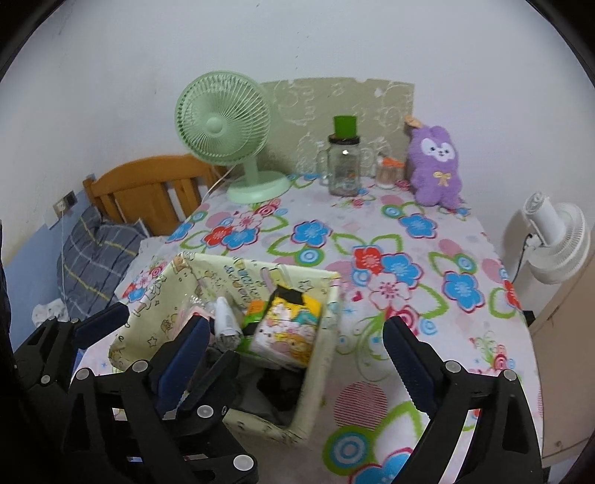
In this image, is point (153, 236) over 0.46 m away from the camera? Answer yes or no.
Yes
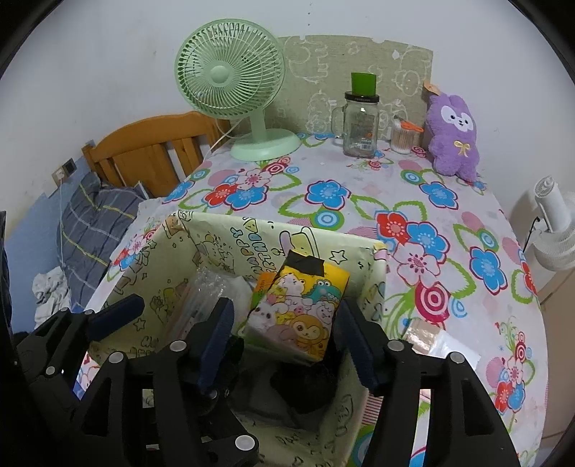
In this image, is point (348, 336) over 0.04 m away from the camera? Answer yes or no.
Yes
